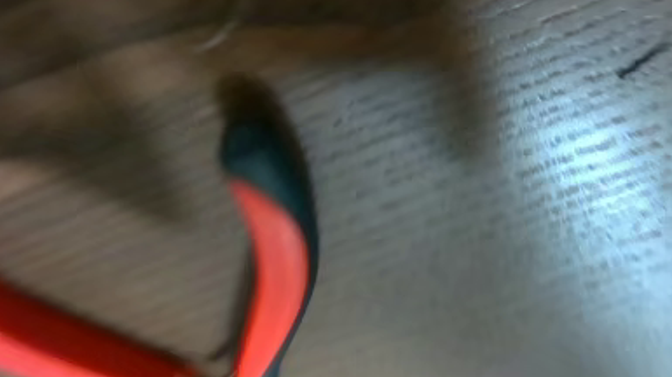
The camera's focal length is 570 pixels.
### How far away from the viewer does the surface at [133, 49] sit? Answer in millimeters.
Approximately 99 mm.

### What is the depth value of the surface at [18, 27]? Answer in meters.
It's roughly 0.098 m from the lens.

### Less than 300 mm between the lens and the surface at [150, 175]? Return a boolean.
True

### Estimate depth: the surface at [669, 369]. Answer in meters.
That's 0.149 m.

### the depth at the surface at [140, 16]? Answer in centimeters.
Close to 9.7 cm.

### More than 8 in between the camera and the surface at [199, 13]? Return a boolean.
False

